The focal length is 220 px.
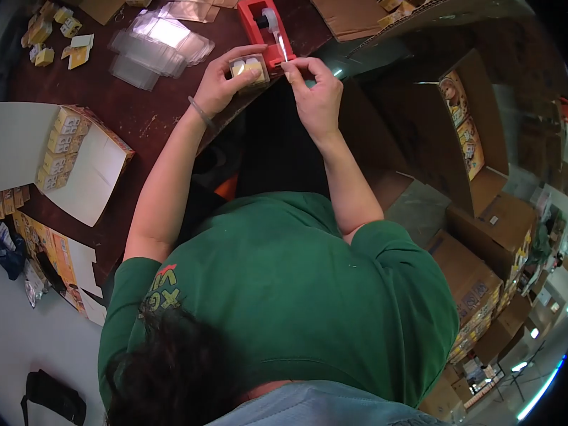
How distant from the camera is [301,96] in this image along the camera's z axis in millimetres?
264

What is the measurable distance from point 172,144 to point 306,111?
19.8 cm

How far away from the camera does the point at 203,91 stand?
26.3cm

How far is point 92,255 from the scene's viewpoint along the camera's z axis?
1.355 ft

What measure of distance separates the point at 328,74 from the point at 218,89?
152 mm

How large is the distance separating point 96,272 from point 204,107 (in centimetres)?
55.3

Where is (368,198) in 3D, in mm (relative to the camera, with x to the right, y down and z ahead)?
(143, -25, 351)

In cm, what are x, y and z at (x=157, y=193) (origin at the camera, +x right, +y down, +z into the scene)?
(-18.3, -2.7, 27.9)

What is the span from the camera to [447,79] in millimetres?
382

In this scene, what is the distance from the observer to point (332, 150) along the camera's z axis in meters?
0.304

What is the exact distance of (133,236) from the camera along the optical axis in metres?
0.276

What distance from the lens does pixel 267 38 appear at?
0.908 feet

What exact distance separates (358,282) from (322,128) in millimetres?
203

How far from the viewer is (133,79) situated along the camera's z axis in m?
0.284

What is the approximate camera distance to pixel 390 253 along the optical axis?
0.795 feet

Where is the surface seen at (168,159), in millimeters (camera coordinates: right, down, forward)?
(-165, -77, 277)

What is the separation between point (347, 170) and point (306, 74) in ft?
0.509
